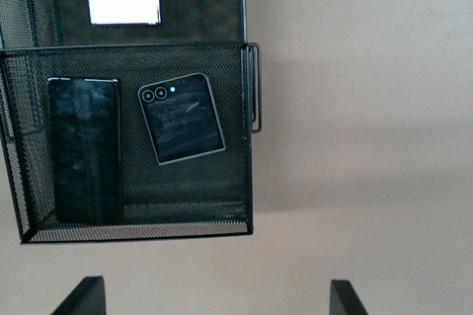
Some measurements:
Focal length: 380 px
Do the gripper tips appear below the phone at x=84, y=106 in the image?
Yep.
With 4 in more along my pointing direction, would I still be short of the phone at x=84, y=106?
Yep
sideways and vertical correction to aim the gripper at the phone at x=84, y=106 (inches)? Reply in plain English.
The gripper is lined up with the phone at x=84, y=106 once it moves 5.9 in to the left and 3.1 in up.
